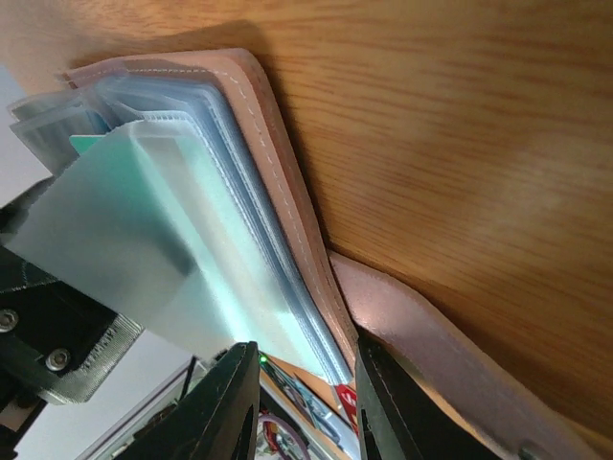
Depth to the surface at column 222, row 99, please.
6.0 cm

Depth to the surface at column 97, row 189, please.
9.1 cm

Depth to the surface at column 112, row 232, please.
9.8 cm

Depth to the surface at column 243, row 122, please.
6.1 cm

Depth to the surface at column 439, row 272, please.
5.5 cm

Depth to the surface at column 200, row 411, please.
6.0 cm

